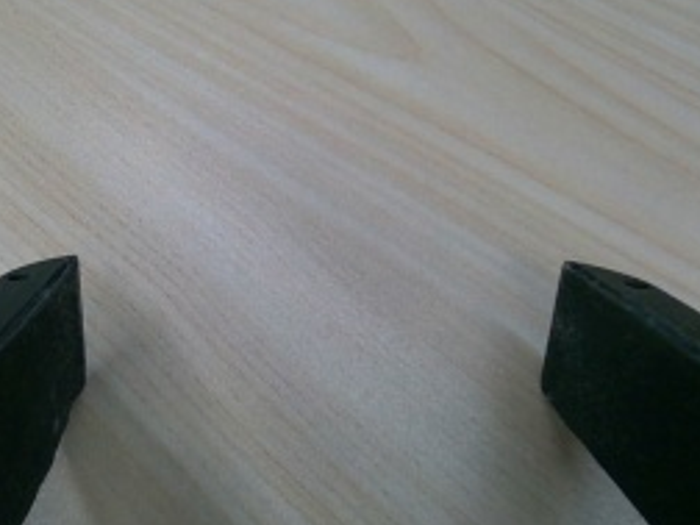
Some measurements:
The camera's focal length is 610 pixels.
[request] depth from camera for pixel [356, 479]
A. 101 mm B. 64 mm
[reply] A
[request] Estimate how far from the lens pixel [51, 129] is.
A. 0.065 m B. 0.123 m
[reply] B
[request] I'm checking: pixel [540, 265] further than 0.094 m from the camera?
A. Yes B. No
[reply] A
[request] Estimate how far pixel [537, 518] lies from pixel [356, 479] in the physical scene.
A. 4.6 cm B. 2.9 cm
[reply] B
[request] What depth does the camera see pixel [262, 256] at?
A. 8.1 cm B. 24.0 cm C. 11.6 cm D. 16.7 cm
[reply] C
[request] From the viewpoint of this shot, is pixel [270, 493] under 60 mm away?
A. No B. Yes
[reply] A
